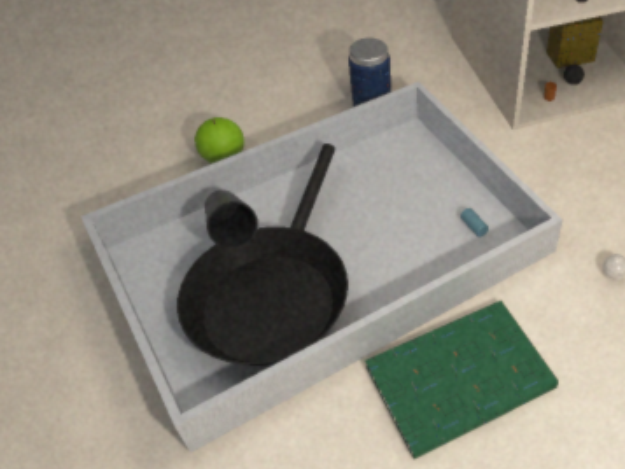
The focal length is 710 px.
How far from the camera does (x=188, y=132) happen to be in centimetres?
135.0

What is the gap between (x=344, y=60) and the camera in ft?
4.747

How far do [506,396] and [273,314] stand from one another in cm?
35.5

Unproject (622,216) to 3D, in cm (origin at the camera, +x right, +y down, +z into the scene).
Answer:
(50.7, -3.0, 109.3)

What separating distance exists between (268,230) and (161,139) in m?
0.354

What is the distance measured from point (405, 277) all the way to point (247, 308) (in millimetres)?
236

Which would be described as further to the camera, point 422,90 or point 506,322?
point 422,90

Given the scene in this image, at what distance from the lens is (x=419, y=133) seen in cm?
127.3

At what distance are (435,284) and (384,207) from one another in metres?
0.238

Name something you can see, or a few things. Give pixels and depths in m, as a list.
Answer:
- jar (368, 70): 1.231 m
- book (459, 377): 0.928 m
- cup (230, 219): 1.142 m

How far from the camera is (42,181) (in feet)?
4.283

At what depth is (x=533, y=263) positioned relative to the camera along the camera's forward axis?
1.053m

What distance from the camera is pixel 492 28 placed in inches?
48.28

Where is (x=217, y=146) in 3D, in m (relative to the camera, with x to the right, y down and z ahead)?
(-0.153, -0.148, 1.228)

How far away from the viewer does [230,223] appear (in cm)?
113.4

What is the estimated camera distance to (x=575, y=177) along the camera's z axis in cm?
116.1

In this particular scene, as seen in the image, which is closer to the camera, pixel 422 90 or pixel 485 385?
pixel 485 385
